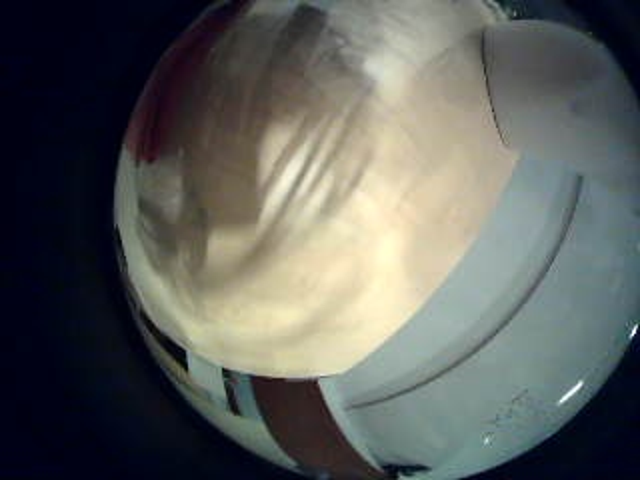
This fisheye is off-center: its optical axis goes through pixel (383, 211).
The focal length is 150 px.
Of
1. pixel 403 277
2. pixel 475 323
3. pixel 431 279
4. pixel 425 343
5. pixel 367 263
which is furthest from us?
pixel 425 343

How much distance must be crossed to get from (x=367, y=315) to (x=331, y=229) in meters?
0.125

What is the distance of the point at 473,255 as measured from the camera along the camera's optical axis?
1.782ft

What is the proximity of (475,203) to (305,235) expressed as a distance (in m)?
0.163

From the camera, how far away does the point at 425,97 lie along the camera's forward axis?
7.6cm

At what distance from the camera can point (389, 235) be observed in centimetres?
10.9

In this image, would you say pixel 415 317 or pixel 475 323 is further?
pixel 415 317

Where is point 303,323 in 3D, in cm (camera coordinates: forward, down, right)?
(11.0, 10.6, -7.7)

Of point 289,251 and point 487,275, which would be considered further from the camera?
point 487,275

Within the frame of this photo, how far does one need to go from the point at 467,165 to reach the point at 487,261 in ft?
1.812

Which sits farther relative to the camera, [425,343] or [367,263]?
[425,343]

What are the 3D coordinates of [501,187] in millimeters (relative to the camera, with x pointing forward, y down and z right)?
(171, -33, 160)

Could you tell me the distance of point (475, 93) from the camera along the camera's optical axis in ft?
0.294

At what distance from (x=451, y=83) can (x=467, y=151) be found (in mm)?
56

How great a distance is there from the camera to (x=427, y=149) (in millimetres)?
92

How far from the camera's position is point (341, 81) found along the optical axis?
0.055 meters

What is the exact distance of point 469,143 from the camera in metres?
0.108

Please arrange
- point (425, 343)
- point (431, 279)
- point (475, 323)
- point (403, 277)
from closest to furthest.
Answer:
point (403, 277) → point (431, 279) → point (475, 323) → point (425, 343)

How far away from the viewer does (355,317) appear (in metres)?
0.139

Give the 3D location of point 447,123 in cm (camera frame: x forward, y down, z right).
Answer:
(9.1, -6.2, 4.4)

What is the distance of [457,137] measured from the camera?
3.94 inches

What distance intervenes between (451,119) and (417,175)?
4.9cm

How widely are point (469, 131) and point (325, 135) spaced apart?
0.109m
